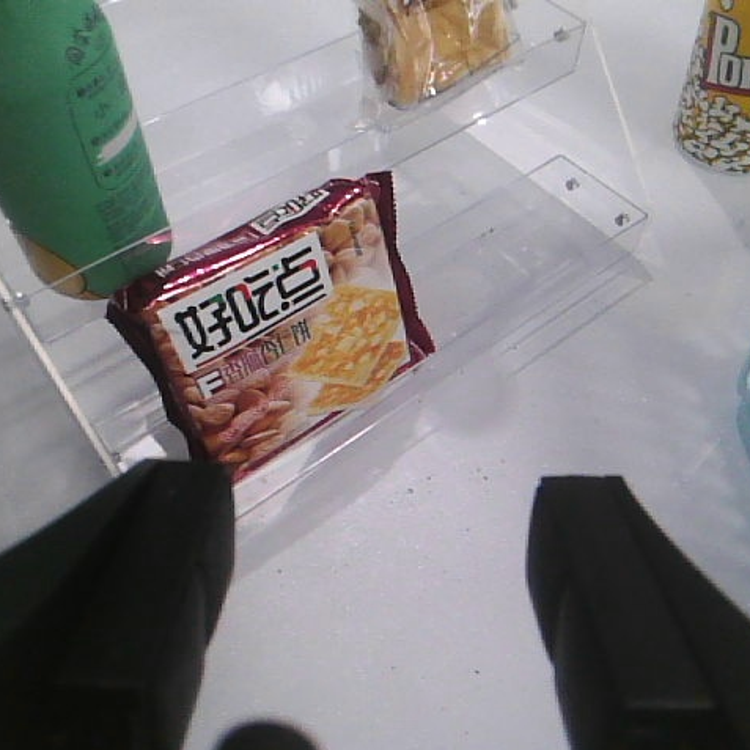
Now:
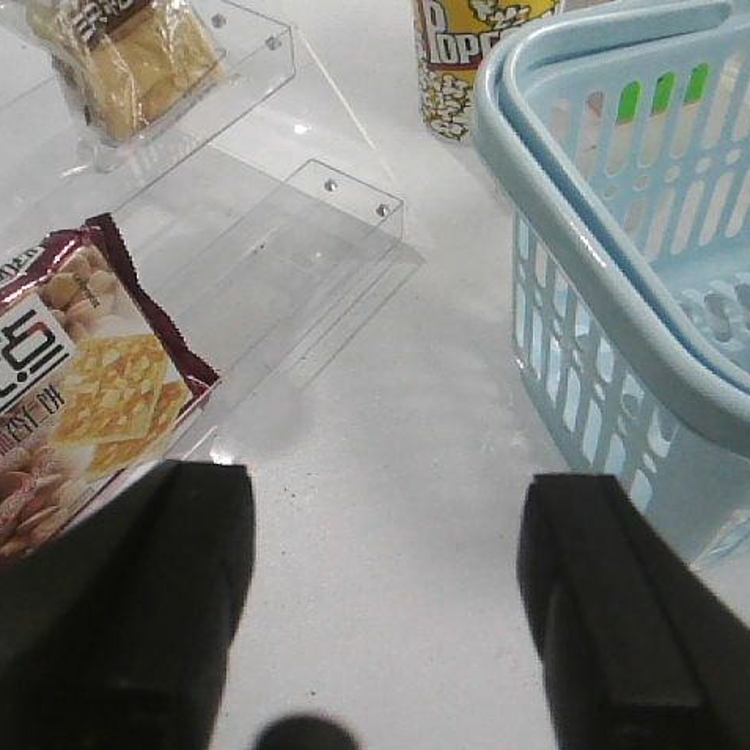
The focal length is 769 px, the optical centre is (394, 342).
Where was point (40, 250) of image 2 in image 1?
[324, 193]
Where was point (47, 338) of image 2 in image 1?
[314, 276]
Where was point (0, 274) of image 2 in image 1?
[286, 208]
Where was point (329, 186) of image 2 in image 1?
[570, 185]
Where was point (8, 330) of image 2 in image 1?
[286, 261]
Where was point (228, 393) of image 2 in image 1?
[439, 365]
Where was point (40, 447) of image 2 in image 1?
[280, 373]
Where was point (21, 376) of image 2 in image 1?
[284, 305]
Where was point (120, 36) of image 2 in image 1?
[431, 6]
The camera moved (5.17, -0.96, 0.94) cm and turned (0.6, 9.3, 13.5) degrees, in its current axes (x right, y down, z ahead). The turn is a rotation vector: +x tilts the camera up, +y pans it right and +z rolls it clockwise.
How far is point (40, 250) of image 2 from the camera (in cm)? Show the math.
Same point in image 1: (324, 193)
Lens distortion: small
Without the rotation = (324, 193) rotated by (-0.6, -9.3, -13.5) degrees = (163, 233)
Parallax in x = 163 - 40 = 123 px
Pixels from centre = 163 - 394 = -231 px
Depth = (focal length * move right - pixels from centre * move ahead) / parallax = (769 * 5.17 - (-231) * 0.94) / 123 = (3975.73 - (-217.14)) / 123 = 4192.87 / 123 = 34.1 cm
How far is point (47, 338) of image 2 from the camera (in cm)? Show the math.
Same point in image 1: (314, 276)
Lens distortion: small
Without the rotation = (314, 276) rotated by (-0.6, -9.3, -13.5) degrees = (173, 318)
Parallax in x = 173 - 47 = 126 px
Pixels from centre = 173 - 394 = -221 px
Depth = (focal length * move right - pixels from centre * move ahead) / parallax = (769 * 5.17 - (-221) * 0.94) / 126 = (3975.73 - (-207.74)) / 126 = 4183.47 / 126 = 33.2 cm
